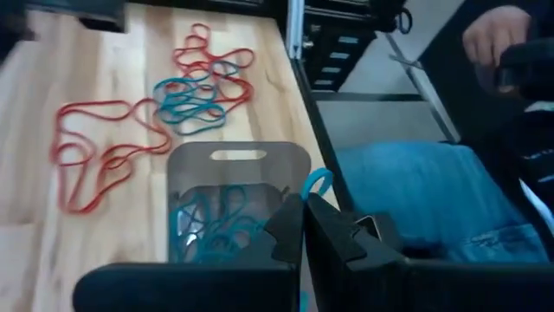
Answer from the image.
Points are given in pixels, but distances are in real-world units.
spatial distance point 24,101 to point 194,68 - 19.9 cm
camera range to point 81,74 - 34.8 cm
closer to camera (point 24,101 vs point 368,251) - point 368,251
